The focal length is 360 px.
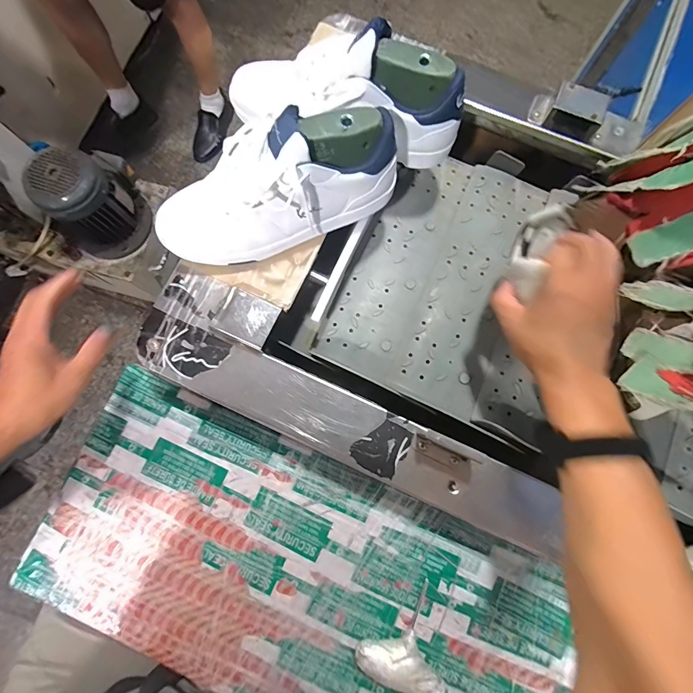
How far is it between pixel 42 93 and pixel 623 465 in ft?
5.66

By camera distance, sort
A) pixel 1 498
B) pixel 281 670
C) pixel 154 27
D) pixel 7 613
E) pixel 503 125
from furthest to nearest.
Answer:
1. pixel 154 27
2. pixel 7 613
3. pixel 503 125
4. pixel 281 670
5. pixel 1 498

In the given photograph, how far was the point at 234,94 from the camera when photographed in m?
0.48

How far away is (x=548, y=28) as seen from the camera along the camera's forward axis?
1.43 m

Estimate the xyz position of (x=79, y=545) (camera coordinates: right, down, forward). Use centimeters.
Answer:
(-35.9, 26.7, 48.7)

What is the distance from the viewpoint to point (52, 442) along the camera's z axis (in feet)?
3.98

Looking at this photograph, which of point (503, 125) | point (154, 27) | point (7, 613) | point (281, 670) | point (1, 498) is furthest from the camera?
point (154, 27)

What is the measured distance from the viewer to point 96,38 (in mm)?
1037

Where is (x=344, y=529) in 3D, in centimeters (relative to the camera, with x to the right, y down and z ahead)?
(-0.3, 24.4, 48.6)

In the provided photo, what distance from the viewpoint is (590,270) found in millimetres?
345

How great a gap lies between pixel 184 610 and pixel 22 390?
1.099 feet

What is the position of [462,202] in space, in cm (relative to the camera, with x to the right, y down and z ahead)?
(17.8, -22.2, 55.7)

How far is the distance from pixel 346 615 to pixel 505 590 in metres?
0.21

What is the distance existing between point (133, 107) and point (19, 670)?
148.5 centimetres

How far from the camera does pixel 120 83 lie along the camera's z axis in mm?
1196

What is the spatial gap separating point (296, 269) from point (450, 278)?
0.731 feet

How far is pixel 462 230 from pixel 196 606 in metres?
0.63

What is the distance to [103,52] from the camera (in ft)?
3.56

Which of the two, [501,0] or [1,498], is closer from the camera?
[1,498]

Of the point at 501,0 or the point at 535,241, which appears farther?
the point at 501,0

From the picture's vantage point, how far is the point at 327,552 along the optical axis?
0.48 meters

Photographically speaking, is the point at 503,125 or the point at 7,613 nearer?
the point at 503,125

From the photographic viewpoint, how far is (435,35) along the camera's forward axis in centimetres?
146.4
